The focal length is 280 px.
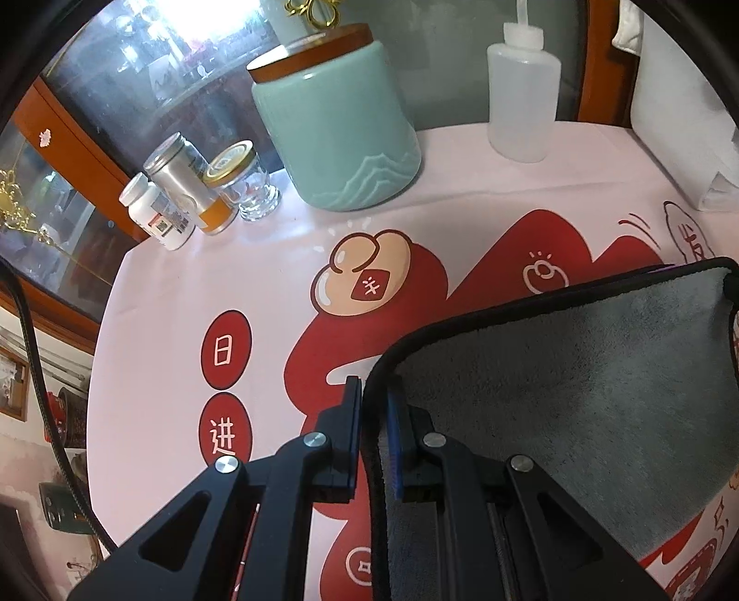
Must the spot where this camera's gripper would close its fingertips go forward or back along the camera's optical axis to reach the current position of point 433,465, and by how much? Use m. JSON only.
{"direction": "back", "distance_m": 0.059}

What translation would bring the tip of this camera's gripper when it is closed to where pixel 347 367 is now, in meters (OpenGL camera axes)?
(-0.012, 0.002, -0.041)

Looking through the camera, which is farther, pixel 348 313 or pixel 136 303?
pixel 136 303

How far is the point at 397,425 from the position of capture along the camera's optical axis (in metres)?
0.09

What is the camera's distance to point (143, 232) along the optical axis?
0.32 metres

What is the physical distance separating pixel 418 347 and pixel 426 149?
19.8 cm

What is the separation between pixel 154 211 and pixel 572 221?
39.3cm

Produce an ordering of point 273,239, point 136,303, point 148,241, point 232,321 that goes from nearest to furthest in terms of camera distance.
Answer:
point 232,321, point 273,239, point 136,303, point 148,241

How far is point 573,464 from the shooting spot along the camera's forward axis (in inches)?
3.87

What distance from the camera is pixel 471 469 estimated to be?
2.50 inches

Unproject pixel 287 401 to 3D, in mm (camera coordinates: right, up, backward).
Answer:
(-51, -57, -172)

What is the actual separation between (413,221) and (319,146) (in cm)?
8.7

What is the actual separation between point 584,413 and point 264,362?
0.660ft

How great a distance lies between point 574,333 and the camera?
12.7cm

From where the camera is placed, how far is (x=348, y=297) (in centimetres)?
19.0

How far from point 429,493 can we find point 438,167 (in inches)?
9.43

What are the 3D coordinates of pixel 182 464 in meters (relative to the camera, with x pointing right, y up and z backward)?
(-0.151, -0.123, -0.171)

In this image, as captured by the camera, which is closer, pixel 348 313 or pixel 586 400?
pixel 586 400

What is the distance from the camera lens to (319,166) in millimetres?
177

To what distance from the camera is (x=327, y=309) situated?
191mm

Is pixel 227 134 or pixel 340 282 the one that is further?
pixel 227 134

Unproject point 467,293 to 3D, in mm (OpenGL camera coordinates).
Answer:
(62, 12, -170)

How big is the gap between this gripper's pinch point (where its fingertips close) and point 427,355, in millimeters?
36

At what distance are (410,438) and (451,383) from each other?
0.206ft

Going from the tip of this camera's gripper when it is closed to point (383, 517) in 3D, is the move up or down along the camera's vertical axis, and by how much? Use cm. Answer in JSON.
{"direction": "down", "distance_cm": 6.9}

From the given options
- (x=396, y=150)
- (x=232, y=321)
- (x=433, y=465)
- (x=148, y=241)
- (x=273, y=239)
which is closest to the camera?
(x=433, y=465)

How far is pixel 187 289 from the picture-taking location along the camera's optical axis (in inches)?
9.61
